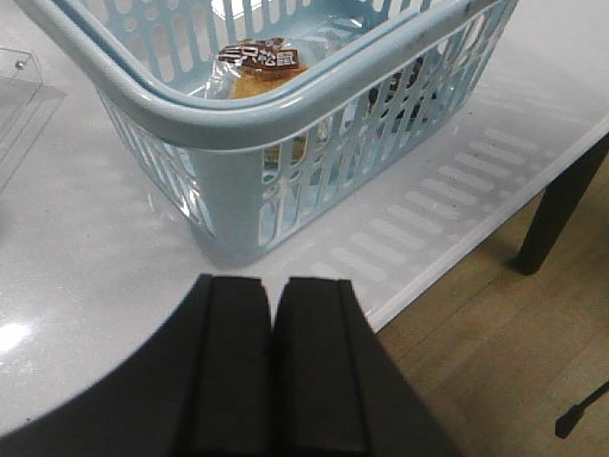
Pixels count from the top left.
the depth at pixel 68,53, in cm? ~27.9 centimeters.
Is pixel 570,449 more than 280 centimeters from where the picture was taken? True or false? False.
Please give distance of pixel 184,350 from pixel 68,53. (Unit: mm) ~240 millimeters.
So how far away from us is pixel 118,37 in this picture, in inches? ~16.3 inches.
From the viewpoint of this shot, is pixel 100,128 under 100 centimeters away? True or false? True.
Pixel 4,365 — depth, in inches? ~14.6 inches.
